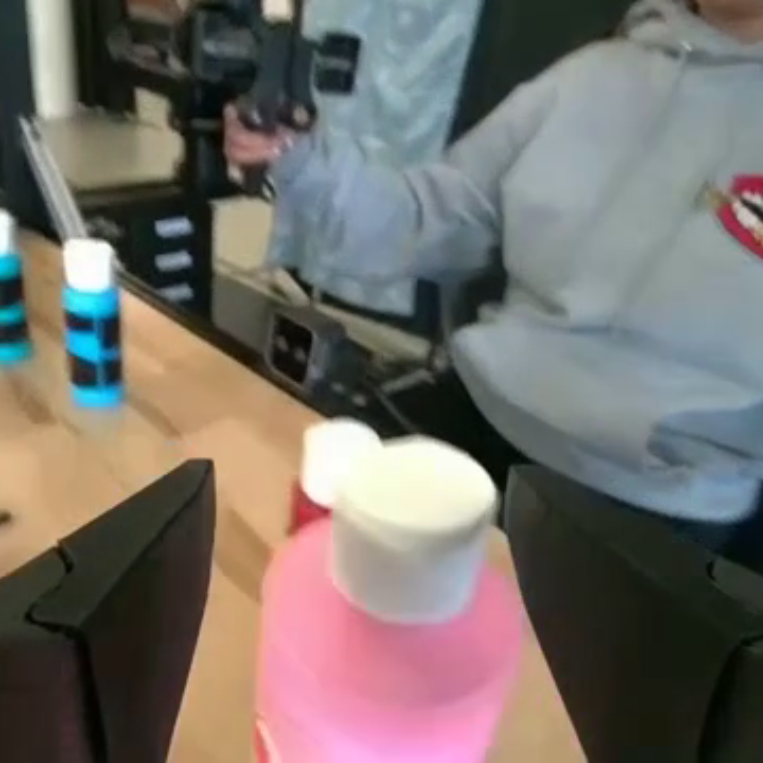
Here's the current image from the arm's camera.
In a camera frame with z pointing forward, is the z-offset from the pink bottle seen at [380, 700] to the red-labelled small bottle seen at [338, 441] positive or negative?
positive
Trimming the image from the top edge downward, which of the red-labelled small bottle seen at [338, 441] or the pink bottle seen at [380, 700] stays visible longer?
the pink bottle
If pixels are streamed from the bottom row upward, does the red-labelled small bottle seen at [338, 441] arrive after the pink bottle seen at [380, 700]?
yes
